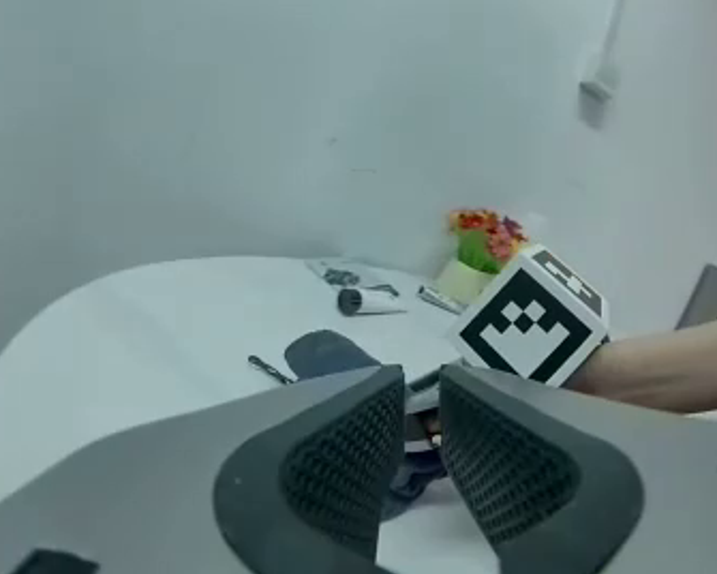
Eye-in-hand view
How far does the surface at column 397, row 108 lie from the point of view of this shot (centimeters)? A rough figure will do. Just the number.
53
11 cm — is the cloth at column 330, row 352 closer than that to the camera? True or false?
False.
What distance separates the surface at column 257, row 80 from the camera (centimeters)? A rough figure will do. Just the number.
48
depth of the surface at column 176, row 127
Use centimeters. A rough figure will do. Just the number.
51
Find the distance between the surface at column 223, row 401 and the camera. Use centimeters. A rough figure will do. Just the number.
29
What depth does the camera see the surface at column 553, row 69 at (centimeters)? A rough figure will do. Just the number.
51
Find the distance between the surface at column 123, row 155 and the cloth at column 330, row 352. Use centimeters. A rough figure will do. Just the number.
55
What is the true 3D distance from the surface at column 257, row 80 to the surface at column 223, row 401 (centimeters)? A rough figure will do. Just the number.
49
